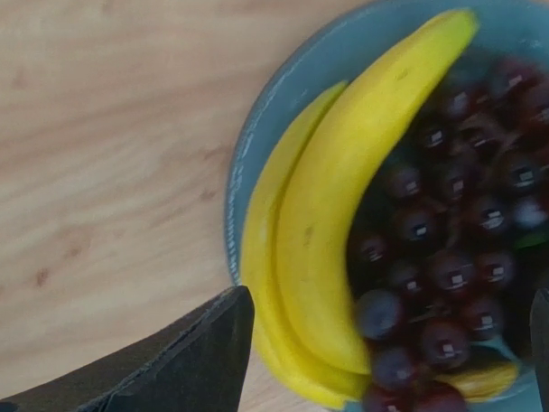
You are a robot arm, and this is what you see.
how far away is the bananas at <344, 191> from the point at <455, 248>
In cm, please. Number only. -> 5.3
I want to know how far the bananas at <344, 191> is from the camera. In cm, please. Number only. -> 22.1
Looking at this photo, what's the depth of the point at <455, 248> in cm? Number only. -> 23.1
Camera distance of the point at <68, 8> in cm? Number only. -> 32.4
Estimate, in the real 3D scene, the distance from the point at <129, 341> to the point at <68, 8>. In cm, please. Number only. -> 17.1
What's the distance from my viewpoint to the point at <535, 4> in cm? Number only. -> 26.0
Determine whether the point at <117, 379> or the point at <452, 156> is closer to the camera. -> point at <117, 379>
